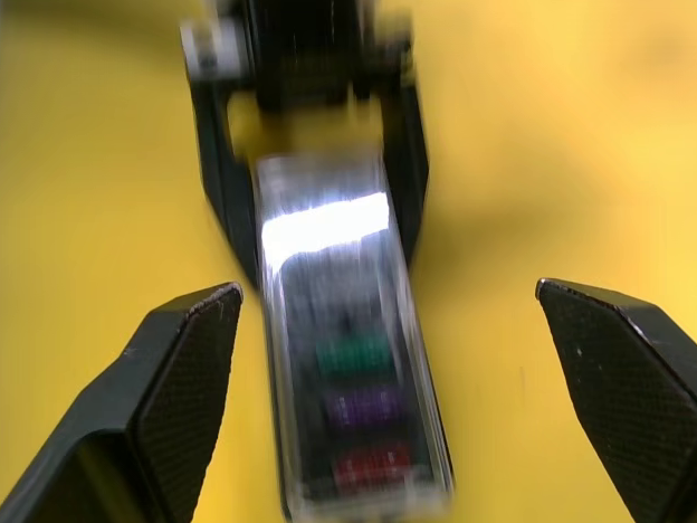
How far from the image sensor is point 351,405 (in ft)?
0.367

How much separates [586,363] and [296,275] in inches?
3.03

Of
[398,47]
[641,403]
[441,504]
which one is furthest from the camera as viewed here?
[398,47]

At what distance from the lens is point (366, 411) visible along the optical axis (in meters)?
0.111

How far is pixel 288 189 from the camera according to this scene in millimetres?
140

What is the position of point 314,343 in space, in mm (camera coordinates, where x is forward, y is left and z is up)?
(119, 9, -22)

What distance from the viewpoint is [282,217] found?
136 mm

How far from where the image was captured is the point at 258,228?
0.136 m

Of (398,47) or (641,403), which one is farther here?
(398,47)

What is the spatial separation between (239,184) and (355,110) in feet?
0.236

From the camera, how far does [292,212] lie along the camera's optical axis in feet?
0.449

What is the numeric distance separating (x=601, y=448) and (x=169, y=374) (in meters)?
0.077

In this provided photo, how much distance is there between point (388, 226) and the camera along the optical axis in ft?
0.444

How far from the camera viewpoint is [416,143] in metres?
0.159

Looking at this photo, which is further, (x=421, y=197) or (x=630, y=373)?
(x=421, y=197)

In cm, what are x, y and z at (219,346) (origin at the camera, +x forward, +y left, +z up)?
(9.1, 2.7, -1.8)

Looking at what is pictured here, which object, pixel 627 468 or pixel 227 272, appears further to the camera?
pixel 227 272

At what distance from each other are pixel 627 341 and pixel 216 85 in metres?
0.141

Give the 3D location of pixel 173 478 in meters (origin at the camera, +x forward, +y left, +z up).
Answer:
(0.066, 0.026, -0.033)

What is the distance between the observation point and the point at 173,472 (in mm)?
66

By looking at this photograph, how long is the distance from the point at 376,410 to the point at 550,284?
0.052 meters

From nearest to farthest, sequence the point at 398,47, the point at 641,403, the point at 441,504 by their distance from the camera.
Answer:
the point at 641,403 → the point at 441,504 → the point at 398,47

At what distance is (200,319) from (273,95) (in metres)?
0.111
